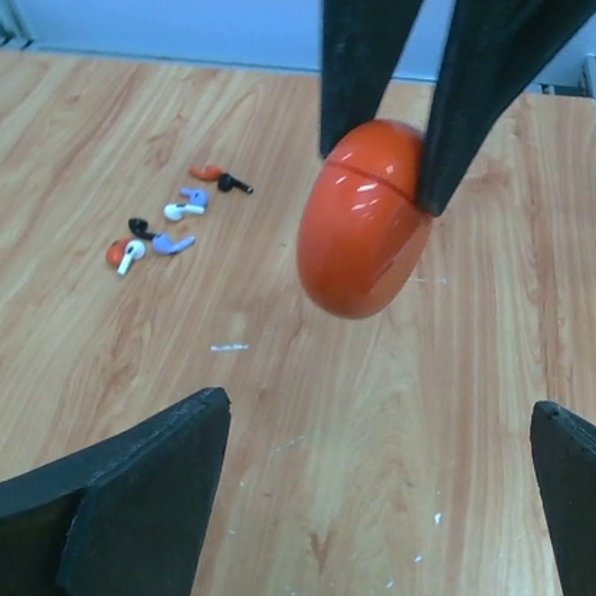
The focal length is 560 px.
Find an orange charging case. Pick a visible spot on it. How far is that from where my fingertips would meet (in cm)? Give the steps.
Where the fingertips would meet: pixel (376, 406), depth ≈ 14.9 cm
Orange charging case: pixel (364, 233), depth ≈ 12.1 cm
Forward = object depth − fingertip depth = 12.1 − 14.9 = -2.8 cm
Right of the fingertips ≈ -0.2 cm
Down from the fingertips ≈ -4.0 cm
Total distance = √(forward² + right² + down²) = √((-2.8)² + (-0.2)² + (-4.0)²) = 4.9 cm
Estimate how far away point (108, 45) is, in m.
0.732
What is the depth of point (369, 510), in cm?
33.3
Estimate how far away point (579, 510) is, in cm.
11.1
